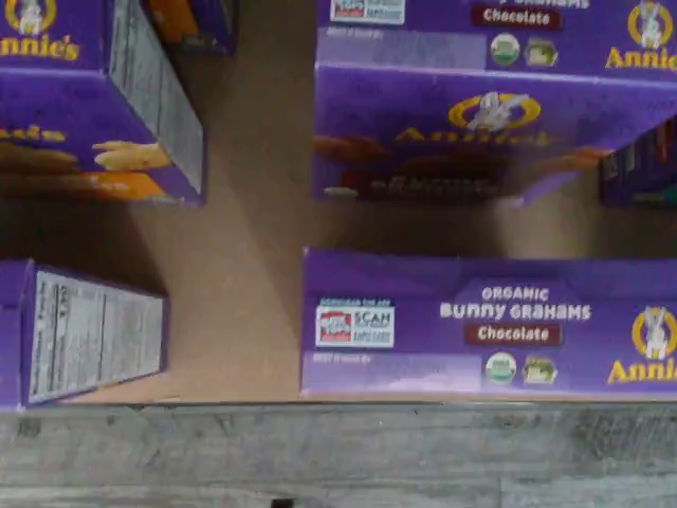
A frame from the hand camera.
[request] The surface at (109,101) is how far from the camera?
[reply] About 22.8 cm.
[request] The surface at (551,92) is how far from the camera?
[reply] About 22.6 cm.
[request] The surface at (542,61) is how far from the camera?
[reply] About 21.5 cm.
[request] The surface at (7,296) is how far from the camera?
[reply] About 19.7 cm.
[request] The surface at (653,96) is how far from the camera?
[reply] About 22.6 cm.
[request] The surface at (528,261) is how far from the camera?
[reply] About 20.8 cm.
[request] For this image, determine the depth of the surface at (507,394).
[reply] About 20.3 cm.
